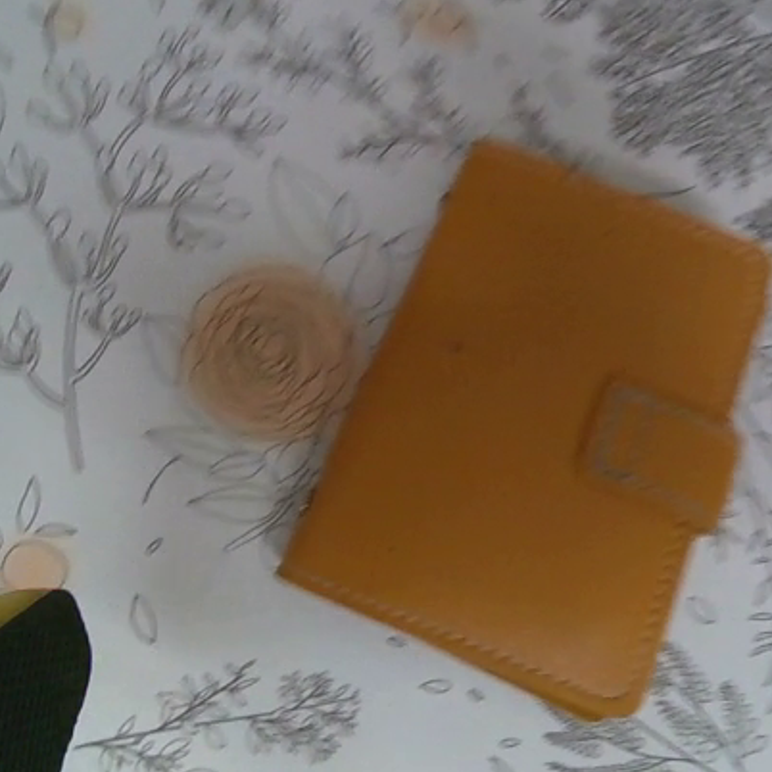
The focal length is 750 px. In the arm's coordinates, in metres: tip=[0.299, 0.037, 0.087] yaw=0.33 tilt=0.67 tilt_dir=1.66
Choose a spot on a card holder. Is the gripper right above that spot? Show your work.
Card holder: pixel (532, 425)
Spot straight below the gripper: (394, 577)
Offset right in the image ~ 0.028 m
Offset up in the image ~ 0.029 m
Image right, in the arm's axes = (cos(yaw), sin(yaw)) = (cos(0.33), sin(0.33)) = (0.946, 0.324)
Image up, in the arm's axes = (-sin(yaw), cos(yaw)) = (-0.324, 0.946)
Move = offset right * image right + offset up * image up = 0.028 * (0.946, 0.324) + 0.029 * (-0.324, 0.946) = (0.017, 0.037) m
Target = tip + move = (0.299, 0.037) + (0.017, 0.037) = (0.316, 0.074) m
Distance to move = sqrt(0.017**2 + 0.037**2) = 0.041 m
Lined up (within 0.02 m)? 0.041 >= 0.02, so no
